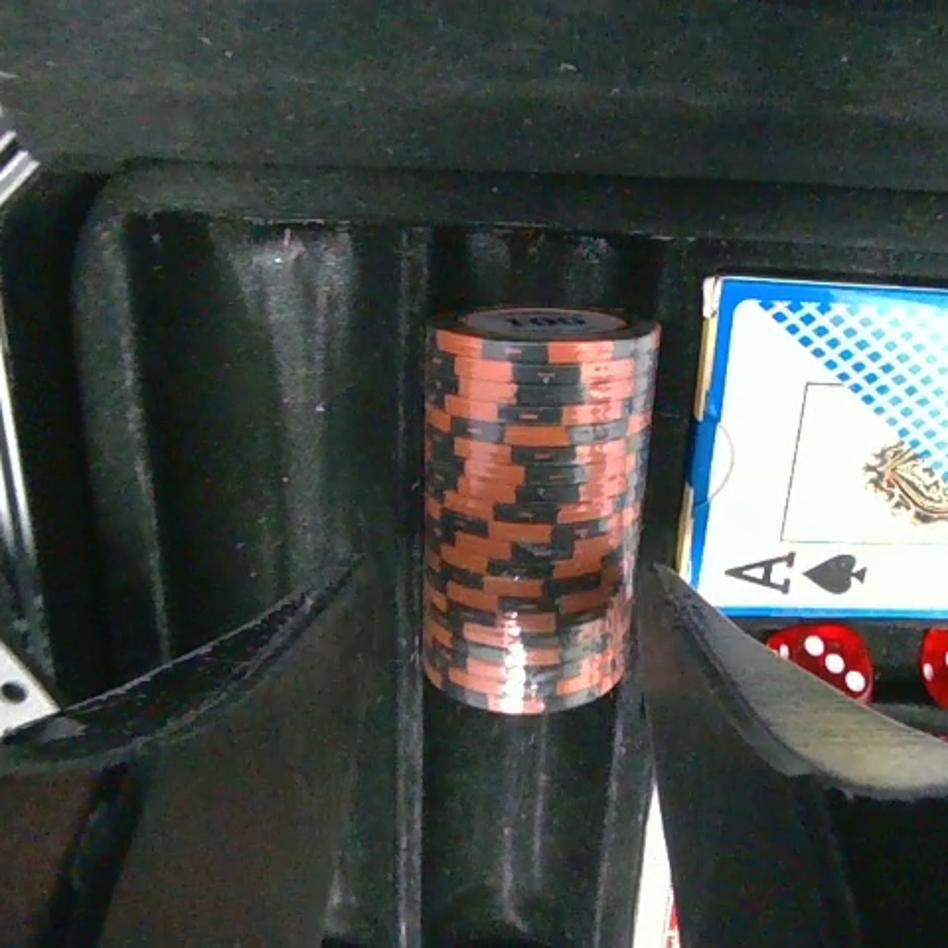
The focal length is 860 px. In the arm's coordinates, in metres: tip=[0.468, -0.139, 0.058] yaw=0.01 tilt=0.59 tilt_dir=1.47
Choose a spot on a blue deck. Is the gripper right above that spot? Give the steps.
Blue deck: at (943, 445)
Going straight down, the gripper lands at: (508, 579)
Error right in the image ≈ 0.081 m
Error up in the image ≈ 0.021 m
Image right, in the arm's axes = (cos(yaw), sin(yaw)) = (cos(0.01), sin(0.01)) = (1.000, 0.010)
Image up, in the arm's axes = (-sin(yaw), cos(yaw)) = (-0.010, 1.000)
Move = error right × image right + error up × image up = 0.081 × (1.000, 0.010) + 0.021 × (-0.010, 1.000) = (0.081, 0.022) m
Goal = tip + move = (0.468, -0.139) + (0.081, 0.022) = (0.549, -0.117) m
Distance to move = √(0.081² + 0.022²) = 0.084 m
Lined up (within 0.02 m)? 0.084 ≥ 0.02, so no
